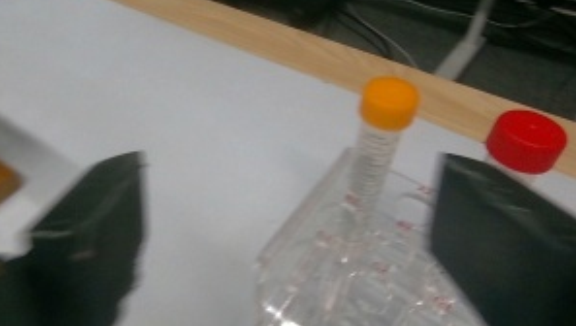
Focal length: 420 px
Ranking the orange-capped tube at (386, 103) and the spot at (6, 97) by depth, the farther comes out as the spot at (6, 97).
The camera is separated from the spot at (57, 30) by 41.5 centimetres.
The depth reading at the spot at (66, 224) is 6.1 centimetres.
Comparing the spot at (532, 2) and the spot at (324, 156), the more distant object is the spot at (532, 2).
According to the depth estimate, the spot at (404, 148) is 31.9 centimetres from the camera.
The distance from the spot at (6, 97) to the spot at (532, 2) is 202.4 centimetres.
